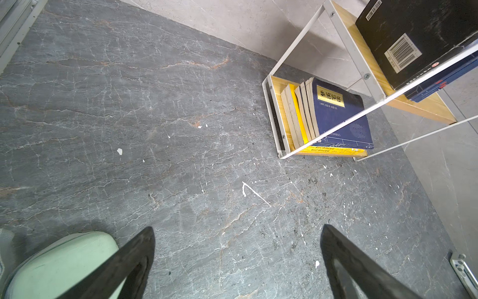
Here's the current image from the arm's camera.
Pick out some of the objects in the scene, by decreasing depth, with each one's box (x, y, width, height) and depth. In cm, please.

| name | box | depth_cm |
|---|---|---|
| dark blue book | [307, 77, 67, 72] | 36.7 |
| yellow book | [281, 88, 20, 60] | 35.5 |
| metal shelf rack | [262, 0, 216, 161] | 26.5 |
| light green cushion | [5, 232, 113, 67] | 14.9 |

